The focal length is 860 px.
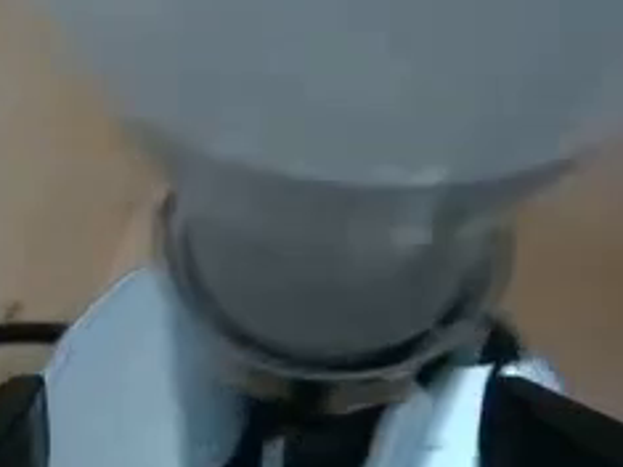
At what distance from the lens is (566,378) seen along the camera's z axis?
0.678ft

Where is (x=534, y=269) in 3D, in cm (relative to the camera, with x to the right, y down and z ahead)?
(5.4, 0.9, 22.1)

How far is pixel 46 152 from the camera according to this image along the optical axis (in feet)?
0.786

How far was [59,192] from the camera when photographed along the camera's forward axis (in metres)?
0.231

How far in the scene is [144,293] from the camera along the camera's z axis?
0.200 meters

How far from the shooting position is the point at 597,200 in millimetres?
230

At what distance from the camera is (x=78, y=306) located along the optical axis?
206mm

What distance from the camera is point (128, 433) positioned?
0.574 ft

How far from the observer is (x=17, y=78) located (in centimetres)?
25.5

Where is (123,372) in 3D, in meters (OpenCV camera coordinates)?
(-0.042, 0.031, 0.185)

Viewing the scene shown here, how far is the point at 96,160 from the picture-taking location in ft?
0.788

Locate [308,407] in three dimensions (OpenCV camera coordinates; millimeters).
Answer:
(-1, 16, 81)
